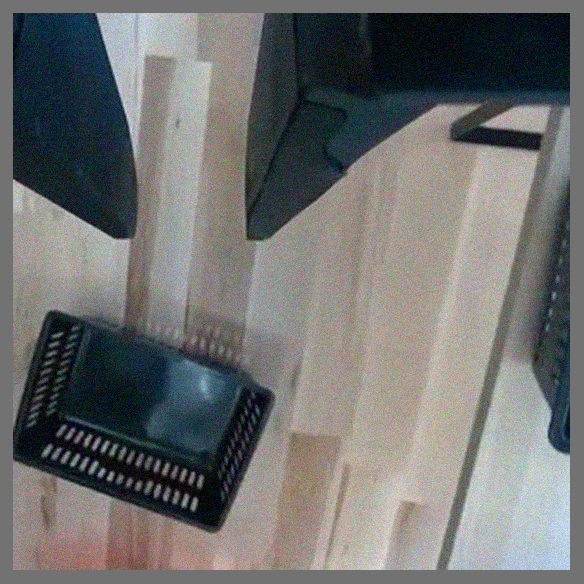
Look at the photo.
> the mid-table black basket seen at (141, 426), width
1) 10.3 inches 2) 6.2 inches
2
